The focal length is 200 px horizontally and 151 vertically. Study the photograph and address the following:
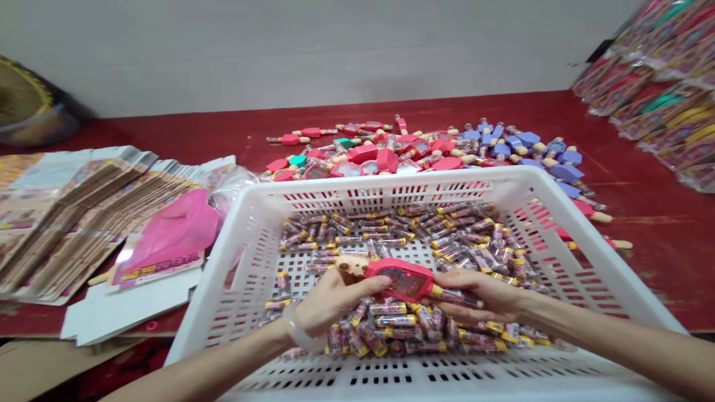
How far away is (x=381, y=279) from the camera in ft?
0.716

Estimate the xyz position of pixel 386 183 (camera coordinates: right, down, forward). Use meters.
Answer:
(0.061, -0.046, 0.422)

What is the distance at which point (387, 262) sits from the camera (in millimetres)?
245

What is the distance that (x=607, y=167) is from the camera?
597 mm

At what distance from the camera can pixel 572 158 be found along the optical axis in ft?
1.990

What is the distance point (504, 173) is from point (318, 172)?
42.1cm

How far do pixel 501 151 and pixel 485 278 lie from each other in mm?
655

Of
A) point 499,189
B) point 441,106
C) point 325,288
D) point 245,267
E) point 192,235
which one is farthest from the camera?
point 441,106

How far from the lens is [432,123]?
33.00 inches

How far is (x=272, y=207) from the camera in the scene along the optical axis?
463 millimetres

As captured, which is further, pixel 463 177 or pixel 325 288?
pixel 463 177

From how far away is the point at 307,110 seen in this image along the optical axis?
0.996m

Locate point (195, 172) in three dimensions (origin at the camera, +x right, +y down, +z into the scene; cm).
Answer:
(-54.7, -12.7, 73.2)

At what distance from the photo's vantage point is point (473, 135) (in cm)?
73.7

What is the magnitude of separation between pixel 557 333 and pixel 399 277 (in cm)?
19.0

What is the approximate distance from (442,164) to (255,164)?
64.8cm

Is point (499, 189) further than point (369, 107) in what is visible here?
No

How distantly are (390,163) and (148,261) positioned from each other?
2.164 ft

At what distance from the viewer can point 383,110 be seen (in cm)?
94.6

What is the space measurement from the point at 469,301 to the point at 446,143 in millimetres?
537

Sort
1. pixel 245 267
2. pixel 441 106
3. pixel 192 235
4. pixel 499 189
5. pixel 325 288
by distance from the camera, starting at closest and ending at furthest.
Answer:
1. pixel 325 288
2. pixel 245 267
3. pixel 499 189
4. pixel 192 235
5. pixel 441 106

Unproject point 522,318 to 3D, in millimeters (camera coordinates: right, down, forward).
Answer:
(192, 181, 213)

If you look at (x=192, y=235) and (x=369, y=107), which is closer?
(x=192, y=235)
